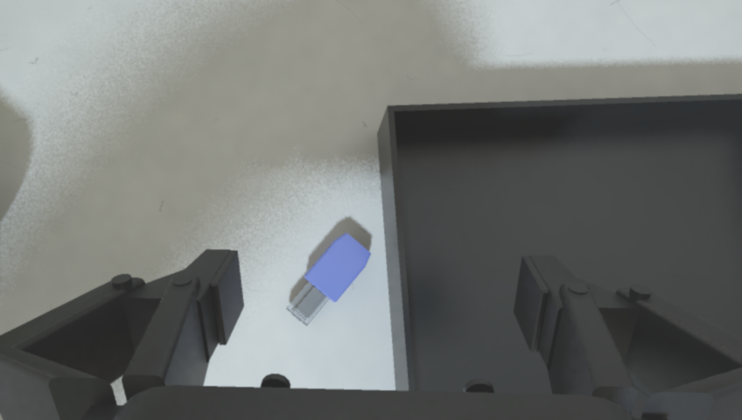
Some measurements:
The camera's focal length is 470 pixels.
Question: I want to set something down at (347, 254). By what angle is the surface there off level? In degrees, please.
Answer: 3

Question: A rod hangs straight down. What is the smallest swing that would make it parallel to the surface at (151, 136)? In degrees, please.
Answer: 90

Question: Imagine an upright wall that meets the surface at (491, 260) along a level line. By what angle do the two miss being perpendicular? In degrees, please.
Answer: 0

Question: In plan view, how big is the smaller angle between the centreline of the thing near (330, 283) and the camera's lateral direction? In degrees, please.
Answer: 50

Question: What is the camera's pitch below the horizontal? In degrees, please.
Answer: 81

